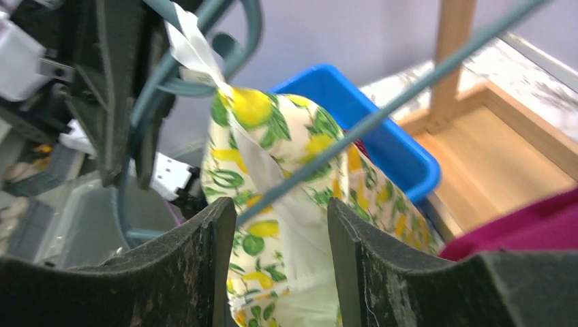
[request] I'm aiming for the magenta garment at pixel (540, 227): left or right from here?
[reply] right
[request] how much further forward from the fingertips to the lemon-print cloth skirt
Use inches.
[reply] about 0.7 inches
